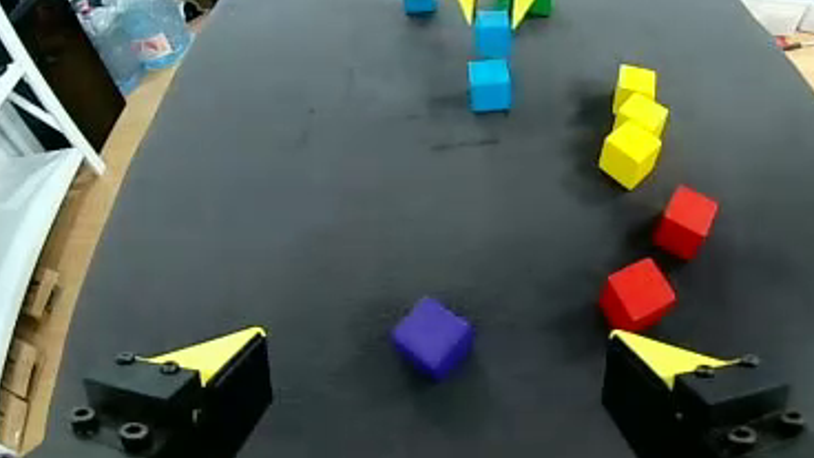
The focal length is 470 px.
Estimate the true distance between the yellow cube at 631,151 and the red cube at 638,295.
~0.11 m
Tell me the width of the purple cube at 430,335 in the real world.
~0.04 m
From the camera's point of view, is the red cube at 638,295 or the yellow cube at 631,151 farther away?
the yellow cube
